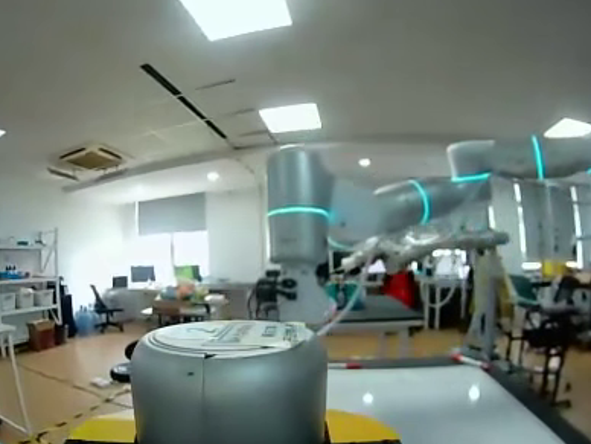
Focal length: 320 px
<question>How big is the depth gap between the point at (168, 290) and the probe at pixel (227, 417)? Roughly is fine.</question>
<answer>2.2 m</answer>
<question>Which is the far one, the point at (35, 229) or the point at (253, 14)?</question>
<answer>The point at (35, 229)</answer>
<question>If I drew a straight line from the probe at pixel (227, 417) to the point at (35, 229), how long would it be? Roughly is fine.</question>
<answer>5.4 m</answer>
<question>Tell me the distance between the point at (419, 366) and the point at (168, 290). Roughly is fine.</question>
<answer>2.0 m</answer>
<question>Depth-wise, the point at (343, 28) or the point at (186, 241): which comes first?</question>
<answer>The point at (343, 28)</answer>
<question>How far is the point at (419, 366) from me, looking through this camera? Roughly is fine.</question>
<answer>0.7 m</answer>
